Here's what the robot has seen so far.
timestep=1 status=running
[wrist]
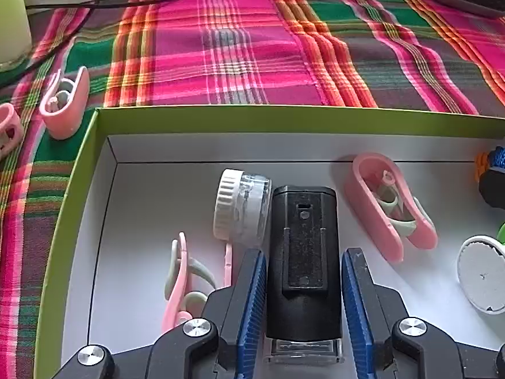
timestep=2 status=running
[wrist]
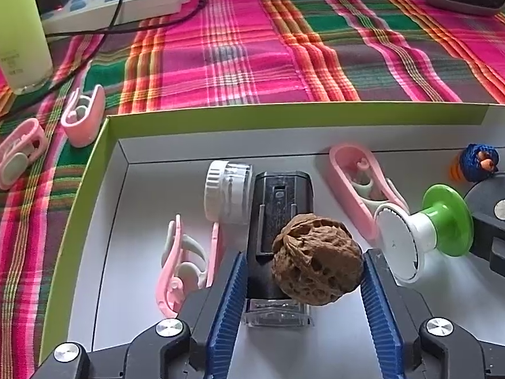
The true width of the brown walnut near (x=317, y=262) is 0.027 meters.
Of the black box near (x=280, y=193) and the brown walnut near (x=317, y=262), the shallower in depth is the brown walnut.
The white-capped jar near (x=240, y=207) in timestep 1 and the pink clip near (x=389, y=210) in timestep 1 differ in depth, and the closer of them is the white-capped jar.
